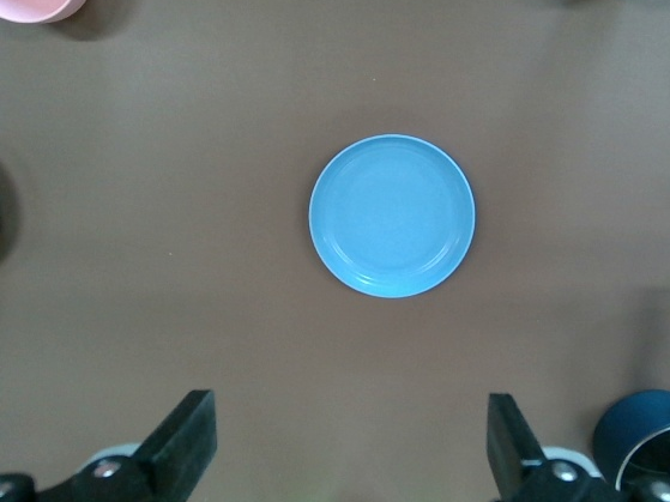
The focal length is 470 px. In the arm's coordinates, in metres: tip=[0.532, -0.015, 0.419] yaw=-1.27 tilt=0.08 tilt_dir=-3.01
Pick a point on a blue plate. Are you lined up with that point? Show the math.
Blue plate: at (392, 203)
Going straight down, the gripper lands at: (379, 217)
Error right in the picture ≈ 0.017 m
Error up in the picture ≈ 0.017 m
Picture right, in the arm's axes = (cos(yaw), sin(yaw)) = (cos(-1.27), sin(-1.27)) = (0.296, -0.955)
Picture up, in the arm's axes = (-sin(yaw), cos(yaw)) = (0.955, 0.296)
Move = error right × picture right + error up × picture up = 0.017 × (0.296, -0.955) + 0.017 × (0.955, 0.296) = (0.021, -0.011) m
New position = tip + move = (0.532, -0.015) + (0.021, -0.011) = (0.553, -0.026) m
Distance to move = √(0.021² + (-0.011)²) = 0.024 m
Lined up (within 0.02 m)? 0.024 ≥ 0.02, so no
